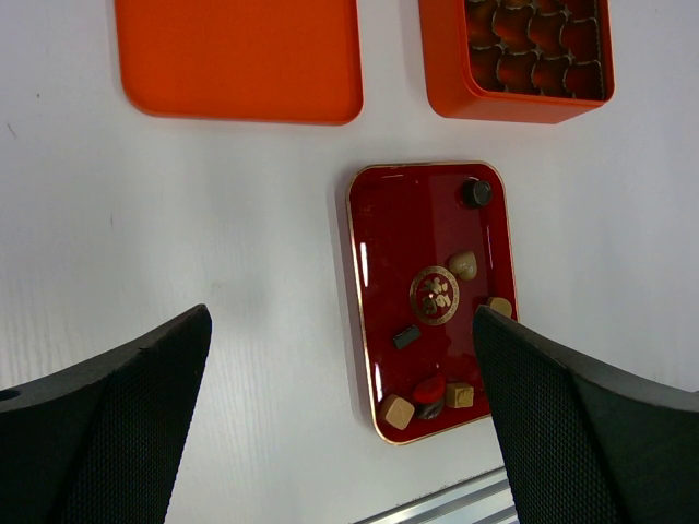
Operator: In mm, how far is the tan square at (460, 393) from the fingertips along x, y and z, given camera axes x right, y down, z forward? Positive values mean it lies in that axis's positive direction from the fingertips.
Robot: (104, 100, 242)
